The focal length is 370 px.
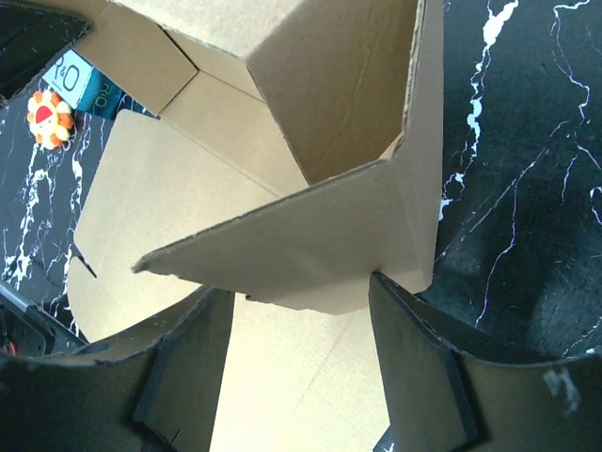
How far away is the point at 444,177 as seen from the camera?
236 mm

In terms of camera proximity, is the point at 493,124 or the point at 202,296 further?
the point at 493,124

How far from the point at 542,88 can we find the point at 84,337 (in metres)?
0.463

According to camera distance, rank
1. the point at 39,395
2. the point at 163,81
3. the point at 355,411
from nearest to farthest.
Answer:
the point at 39,395 → the point at 355,411 → the point at 163,81

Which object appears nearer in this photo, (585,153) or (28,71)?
(585,153)

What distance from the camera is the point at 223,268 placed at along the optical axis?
0.114 metres

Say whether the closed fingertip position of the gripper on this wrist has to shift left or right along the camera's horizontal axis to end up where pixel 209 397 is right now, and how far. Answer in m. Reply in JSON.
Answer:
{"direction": "left", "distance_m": 0.027}

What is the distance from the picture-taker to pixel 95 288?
0.389 m

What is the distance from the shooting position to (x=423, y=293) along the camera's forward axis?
237 millimetres

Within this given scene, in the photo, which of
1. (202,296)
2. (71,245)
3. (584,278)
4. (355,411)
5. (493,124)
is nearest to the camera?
(202,296)

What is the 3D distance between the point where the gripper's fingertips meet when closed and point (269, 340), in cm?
15.2

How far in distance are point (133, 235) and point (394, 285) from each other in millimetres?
315

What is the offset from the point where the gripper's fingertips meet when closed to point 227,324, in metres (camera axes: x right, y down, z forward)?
(-0.027, 0.015, -0.015)

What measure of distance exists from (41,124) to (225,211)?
29.1 cm

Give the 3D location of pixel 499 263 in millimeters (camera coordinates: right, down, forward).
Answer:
(116, 20, 218)

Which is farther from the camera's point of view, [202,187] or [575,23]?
[202,187]

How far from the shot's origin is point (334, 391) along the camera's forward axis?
257 mm

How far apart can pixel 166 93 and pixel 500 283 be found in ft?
1.026

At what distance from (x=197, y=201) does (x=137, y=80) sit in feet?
0.364

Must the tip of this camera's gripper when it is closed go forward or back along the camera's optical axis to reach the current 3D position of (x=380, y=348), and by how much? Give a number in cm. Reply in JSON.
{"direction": "back", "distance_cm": 2.1}

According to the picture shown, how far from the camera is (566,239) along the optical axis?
8.01 inches

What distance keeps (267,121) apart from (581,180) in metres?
0.217

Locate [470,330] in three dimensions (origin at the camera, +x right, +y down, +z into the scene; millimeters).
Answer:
(39, 23, 85)

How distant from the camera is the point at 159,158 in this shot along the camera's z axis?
35.6cm

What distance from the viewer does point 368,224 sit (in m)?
0.104

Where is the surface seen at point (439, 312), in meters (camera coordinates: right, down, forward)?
(0.036, 0.022, 0.099)

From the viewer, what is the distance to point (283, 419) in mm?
273
